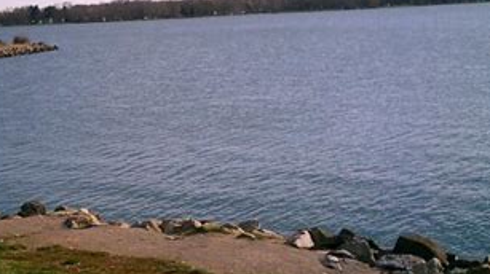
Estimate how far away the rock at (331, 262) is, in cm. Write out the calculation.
Edges: (320, 259), (342, 264)
Actual span ≈ 34.4 cm
Apparent span = √((342 - 320)² + (264 - 259)²) = 23 px
Focal length ≈ 790 px
Distance from the camera = focal length · actual span / apparent span = 790 · 34.4 / 23 = 1181.6 cm
